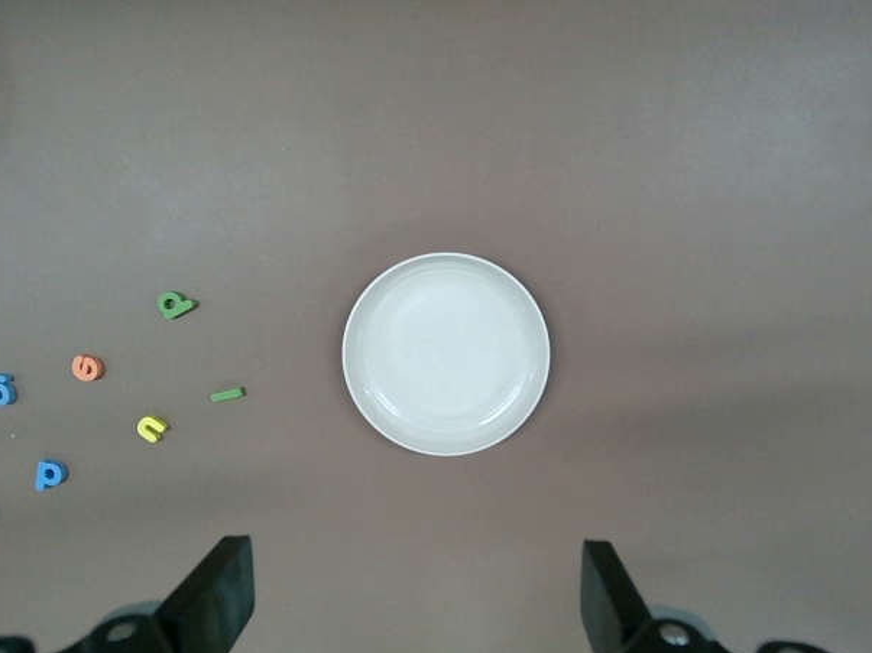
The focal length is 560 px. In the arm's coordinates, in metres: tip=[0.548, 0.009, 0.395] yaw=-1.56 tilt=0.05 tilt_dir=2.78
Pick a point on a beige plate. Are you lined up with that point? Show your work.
Beige plate: at (446, 354)
Spot straight below the gripper: (451, 345)
Gap right in the image ≈ -0.005 m
Gap up in the image ≈ -0.009 m
Image right, in the arm's axes = (cos(yaw), sin(yaw)) = (cos(-1.56), sin(-1.56)) = (0.011, -1.000)
Image up, in the arm's axes = (-sin(yaw), cos(yaw)) = (1.000, 0.011)
Move = gap right · image right + gap up · image up = -0.005 · (0.011, -1.000) + (-0.009) · (1.000, 0.011) = (-0.009, 0.005) m
Goal = tip + move = (0.548, 0.009) + (-0.009, 0.005) = (0.539, 0.014) m
Distance to move = √((-0.009)² + 0.005²) = 0.010 m
Lined up (within 0.02 m)? 0.010 < 0.02, so yes
